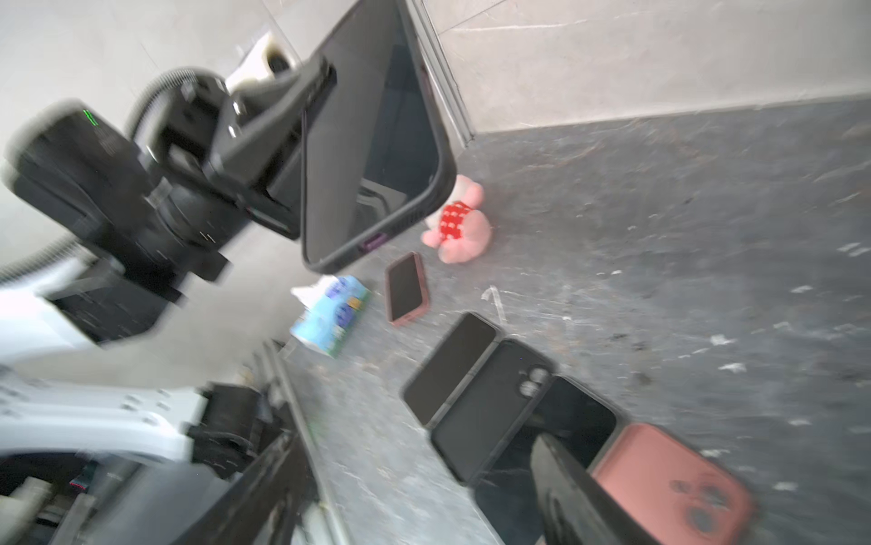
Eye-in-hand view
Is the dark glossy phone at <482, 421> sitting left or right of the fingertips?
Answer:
right
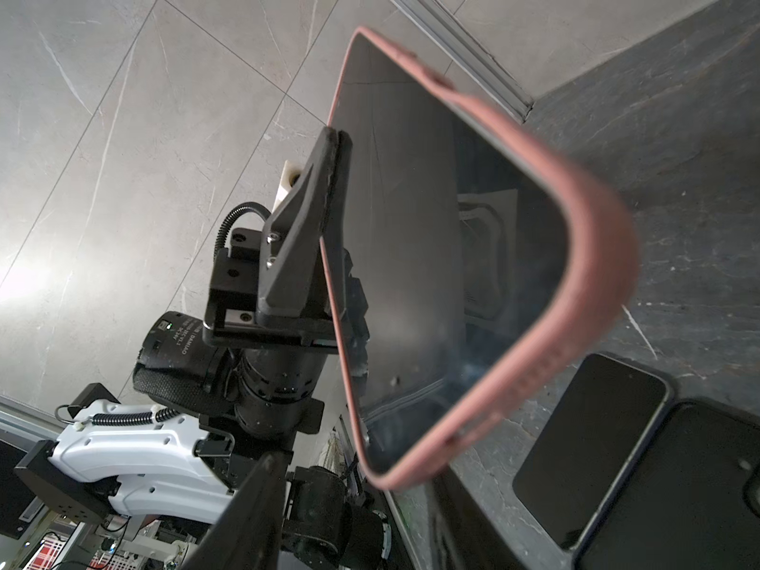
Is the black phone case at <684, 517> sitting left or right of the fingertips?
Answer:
right
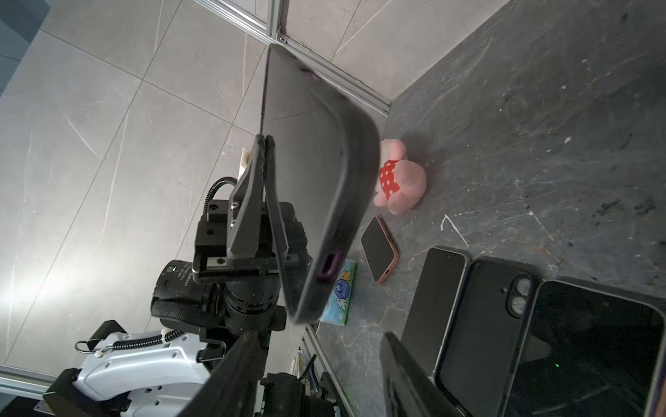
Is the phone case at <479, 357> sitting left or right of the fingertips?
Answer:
right
